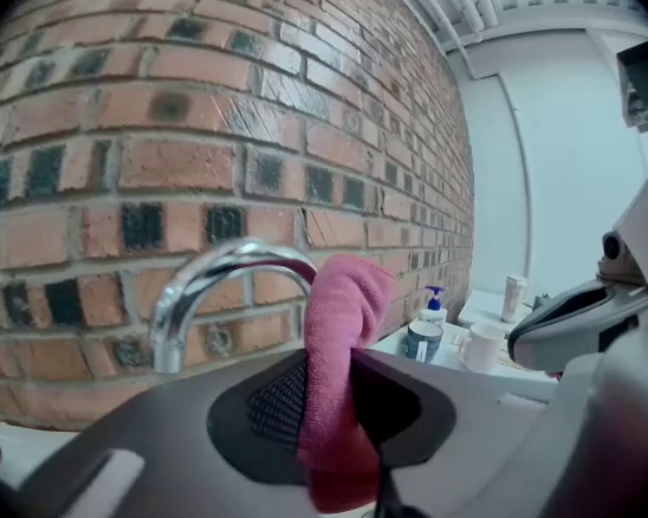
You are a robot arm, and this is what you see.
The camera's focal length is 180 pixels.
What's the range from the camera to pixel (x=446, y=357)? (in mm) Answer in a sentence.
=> The depth of pixel (x=446, y=357) is 356mm.
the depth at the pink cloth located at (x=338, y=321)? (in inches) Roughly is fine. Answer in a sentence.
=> The range from the camera to the pink cloth located at (x=338, y=321) is 4in.
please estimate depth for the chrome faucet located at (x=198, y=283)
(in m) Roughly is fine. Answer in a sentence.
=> The estimated depth of the chrome faucet located at (x=198, y=283) from the camera is 0.08m.
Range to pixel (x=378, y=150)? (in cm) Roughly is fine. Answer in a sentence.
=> Along the camera's viewing axis, pixel (x=378, y=150) is 30cm out.
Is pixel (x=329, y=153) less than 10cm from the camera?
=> nope
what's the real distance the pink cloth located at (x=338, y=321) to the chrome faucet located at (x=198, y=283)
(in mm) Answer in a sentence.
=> The chrome faucet located at (x=198, y=283) lies at a distance from the pink cloth located at (x=338, y=321) of about 84mm.
